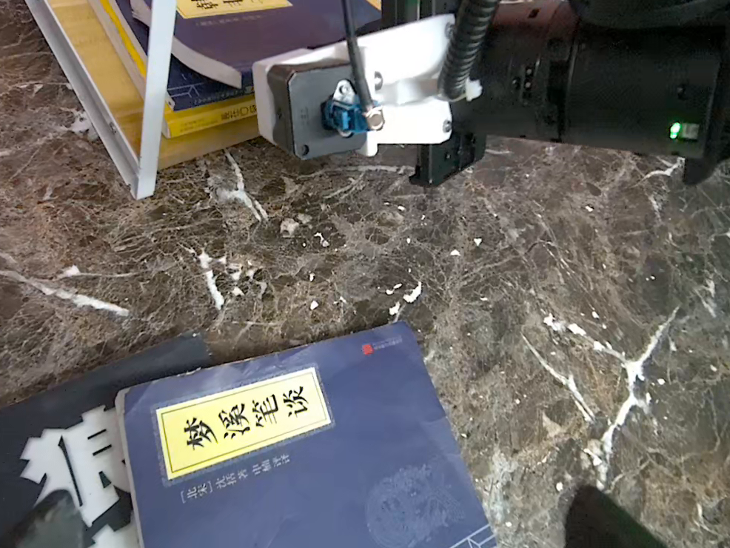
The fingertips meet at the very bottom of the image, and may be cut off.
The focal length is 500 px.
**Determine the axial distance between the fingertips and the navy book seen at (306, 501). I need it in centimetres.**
10.9 cm.

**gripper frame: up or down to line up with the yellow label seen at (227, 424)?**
Down.

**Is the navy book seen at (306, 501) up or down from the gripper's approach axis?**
Down.

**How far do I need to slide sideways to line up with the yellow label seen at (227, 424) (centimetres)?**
4.5 cm left.

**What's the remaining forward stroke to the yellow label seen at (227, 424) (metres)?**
0.127 m.

